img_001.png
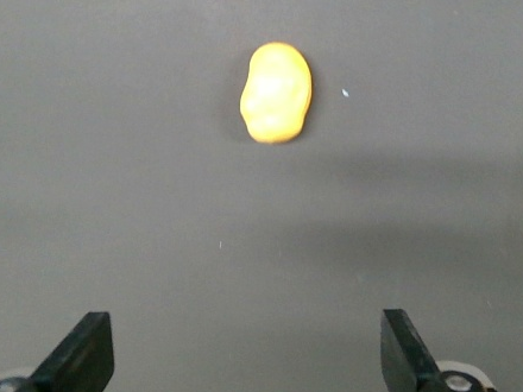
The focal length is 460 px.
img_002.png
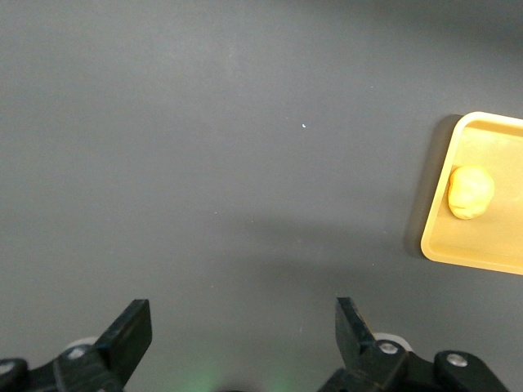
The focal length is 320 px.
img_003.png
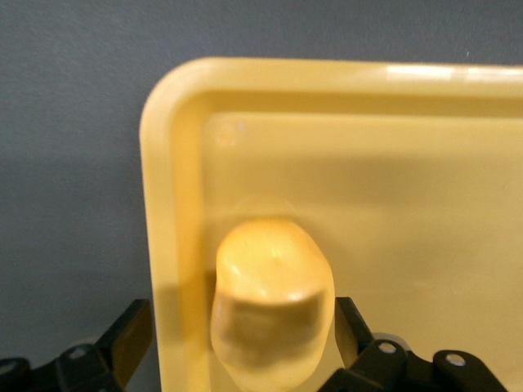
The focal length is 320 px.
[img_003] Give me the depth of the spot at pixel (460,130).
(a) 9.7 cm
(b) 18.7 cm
b
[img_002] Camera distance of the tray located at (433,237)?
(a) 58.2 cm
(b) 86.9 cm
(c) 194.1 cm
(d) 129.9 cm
a
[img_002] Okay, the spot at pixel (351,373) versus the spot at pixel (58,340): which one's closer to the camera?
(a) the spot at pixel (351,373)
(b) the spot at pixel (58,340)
a
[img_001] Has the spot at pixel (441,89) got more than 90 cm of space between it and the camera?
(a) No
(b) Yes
a
